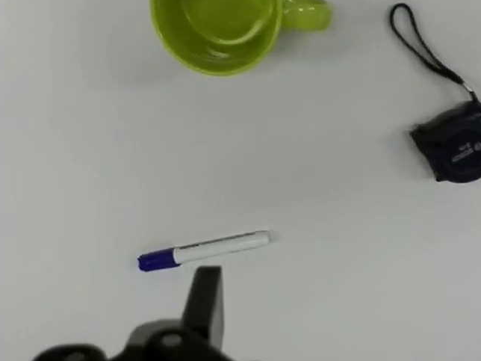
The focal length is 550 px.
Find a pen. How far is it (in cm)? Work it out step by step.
Location: (163, 258)
Opposite edges: (138, 264), (270, 238)
Size in pixels = √((270 − 138)² + (264 − 238)²) = 135 px
Actual size ≈ 13.4 cm
Distance = focal length × actual size ÷ size in pixels = 550 × 13.4 ÷ 135 = 54.6 cm
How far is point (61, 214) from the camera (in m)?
0.54
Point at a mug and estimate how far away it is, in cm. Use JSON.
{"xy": [222, 10], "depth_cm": 43.4}
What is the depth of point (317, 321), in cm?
59.2
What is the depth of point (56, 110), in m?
0.49
